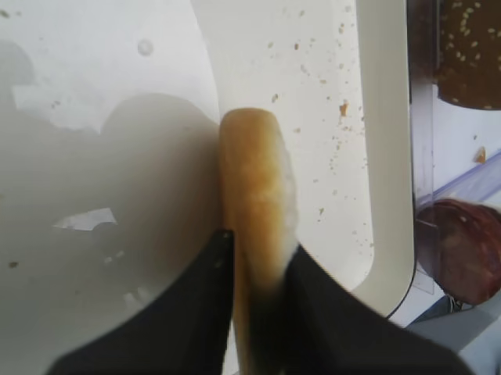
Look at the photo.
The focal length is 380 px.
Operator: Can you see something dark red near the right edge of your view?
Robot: Yes, there is a dark red, rounded thing near the right edge.
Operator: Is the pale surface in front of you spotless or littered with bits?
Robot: Littered with bits
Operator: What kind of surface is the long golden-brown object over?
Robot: It is over a pale, off-white surface.
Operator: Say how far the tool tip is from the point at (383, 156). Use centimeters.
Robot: 13.0 centimeters.
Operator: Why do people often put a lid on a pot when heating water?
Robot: A lid keeps heat in, so the water boils sooner.
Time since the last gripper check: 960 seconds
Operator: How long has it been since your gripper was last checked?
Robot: It has been 960 seconds since my gripper was last checked.
